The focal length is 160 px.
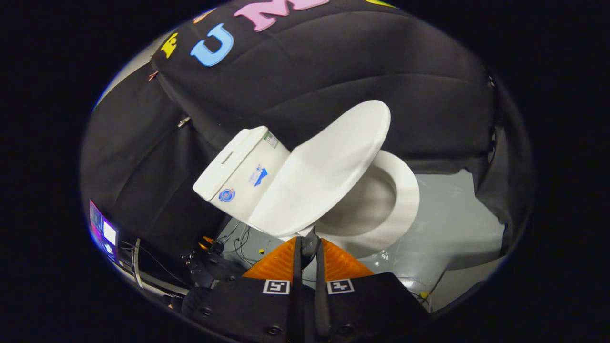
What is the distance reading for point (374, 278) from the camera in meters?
0.07

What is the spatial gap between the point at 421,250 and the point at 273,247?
852 millimetres

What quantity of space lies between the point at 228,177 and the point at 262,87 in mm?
494

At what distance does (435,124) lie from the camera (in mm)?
423

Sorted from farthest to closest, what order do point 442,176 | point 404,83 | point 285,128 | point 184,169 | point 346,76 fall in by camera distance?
point 184,169 → point 285,128 → point 442,176 → point 346,76 → point 404,83

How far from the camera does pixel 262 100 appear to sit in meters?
0.64

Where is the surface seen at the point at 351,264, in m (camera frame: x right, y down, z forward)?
(0.030, 0.071, 0.092)

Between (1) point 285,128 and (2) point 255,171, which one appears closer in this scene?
(2) point 255,171

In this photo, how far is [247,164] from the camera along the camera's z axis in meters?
0.48

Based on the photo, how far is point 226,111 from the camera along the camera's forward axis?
781 mm

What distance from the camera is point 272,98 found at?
615mm

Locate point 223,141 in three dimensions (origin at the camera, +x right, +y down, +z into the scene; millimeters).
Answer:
(-649, -309, 1015)

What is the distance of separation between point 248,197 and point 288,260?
42.2cm

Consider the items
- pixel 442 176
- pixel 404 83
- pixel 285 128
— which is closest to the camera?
pixel 404 83

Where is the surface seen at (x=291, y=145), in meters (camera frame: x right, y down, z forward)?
(-0.106, -0.213, 0.867)

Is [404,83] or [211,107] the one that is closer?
[404,83]

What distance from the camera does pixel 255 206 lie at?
493 millimetres

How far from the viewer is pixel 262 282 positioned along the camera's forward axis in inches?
2.55

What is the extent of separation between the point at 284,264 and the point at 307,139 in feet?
2.45

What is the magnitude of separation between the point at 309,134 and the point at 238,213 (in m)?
0.53

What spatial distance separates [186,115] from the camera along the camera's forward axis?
0.79 m

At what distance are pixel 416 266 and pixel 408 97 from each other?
2.272ft

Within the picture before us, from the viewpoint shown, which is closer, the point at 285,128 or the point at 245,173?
the point at 245,173
